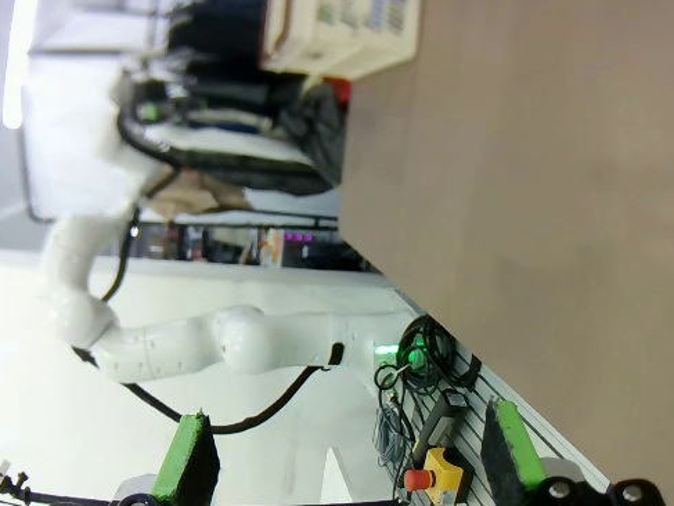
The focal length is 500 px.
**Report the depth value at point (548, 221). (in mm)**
422 mm

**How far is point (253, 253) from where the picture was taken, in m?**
2.46 m

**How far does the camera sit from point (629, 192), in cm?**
33 cm

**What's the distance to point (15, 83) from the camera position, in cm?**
182 cm

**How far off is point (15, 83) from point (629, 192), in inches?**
90 in

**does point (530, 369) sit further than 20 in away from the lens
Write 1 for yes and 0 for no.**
0

